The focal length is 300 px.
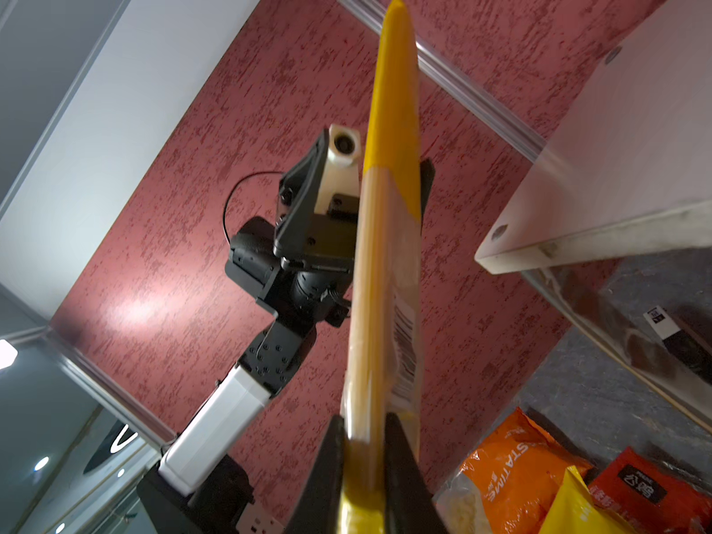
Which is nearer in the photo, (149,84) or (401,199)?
(401,199)

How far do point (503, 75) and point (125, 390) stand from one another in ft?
3.470

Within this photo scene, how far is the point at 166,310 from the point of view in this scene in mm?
724

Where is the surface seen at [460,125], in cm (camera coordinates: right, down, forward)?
(23.2, -29.4, 65.6)

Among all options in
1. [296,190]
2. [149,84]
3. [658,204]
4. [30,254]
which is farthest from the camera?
[30,254]

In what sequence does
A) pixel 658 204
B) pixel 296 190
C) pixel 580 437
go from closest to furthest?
1. pixel 658 204
2. pixel 296 190
3. pixel 580 437

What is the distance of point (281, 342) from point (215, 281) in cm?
47.1

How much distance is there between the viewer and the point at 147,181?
0.706 m

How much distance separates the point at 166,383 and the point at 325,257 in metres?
0.718

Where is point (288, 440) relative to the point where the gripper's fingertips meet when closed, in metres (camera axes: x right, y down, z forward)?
(-0.159, 0.335, 0.629)

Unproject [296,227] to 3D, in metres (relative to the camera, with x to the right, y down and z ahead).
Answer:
(-0.042, -0.027, 0.211)

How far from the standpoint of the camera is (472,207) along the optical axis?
0.667m

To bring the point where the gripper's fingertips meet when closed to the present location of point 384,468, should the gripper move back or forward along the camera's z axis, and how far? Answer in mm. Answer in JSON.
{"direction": "back", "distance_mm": 17}

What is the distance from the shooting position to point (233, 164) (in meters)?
0.691

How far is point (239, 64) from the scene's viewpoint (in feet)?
2.213

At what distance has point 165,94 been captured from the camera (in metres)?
0.701

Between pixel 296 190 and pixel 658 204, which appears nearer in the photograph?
pixel 658 204

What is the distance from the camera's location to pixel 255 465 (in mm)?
732

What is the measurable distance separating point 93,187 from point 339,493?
3.069ft

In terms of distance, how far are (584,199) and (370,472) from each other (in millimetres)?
135

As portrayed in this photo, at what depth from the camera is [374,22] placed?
632mm

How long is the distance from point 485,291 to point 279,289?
51.3 cm

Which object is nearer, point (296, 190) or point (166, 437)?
point (296, 190)

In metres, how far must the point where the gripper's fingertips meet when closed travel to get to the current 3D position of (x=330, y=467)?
0.024

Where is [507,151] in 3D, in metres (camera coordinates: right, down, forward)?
(0.336, -0.239, 0.654)

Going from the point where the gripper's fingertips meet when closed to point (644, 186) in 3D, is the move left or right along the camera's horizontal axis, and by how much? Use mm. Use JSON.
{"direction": "right", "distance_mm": 99}

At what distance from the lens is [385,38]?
12.5 cm
